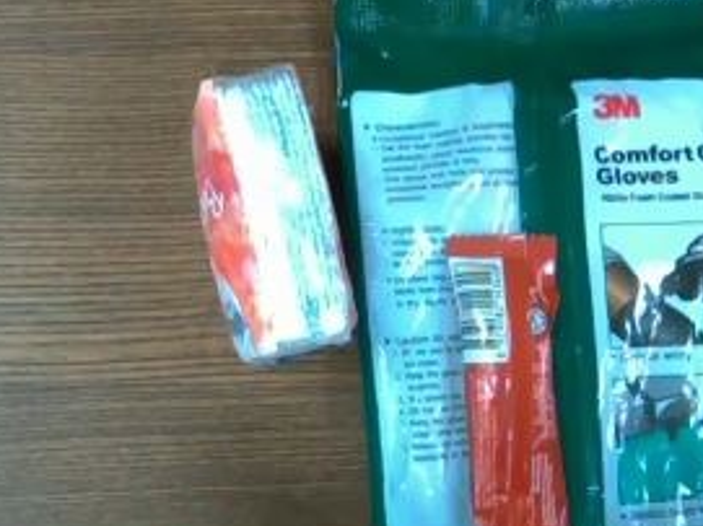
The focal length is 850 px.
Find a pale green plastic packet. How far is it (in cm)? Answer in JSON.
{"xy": [540, 102], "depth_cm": 26.4}
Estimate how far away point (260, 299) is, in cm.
20.8
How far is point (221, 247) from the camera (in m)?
0.220
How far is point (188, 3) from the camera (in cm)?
26.8
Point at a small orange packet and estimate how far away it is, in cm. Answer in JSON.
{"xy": [501, 268], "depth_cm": 25.2}
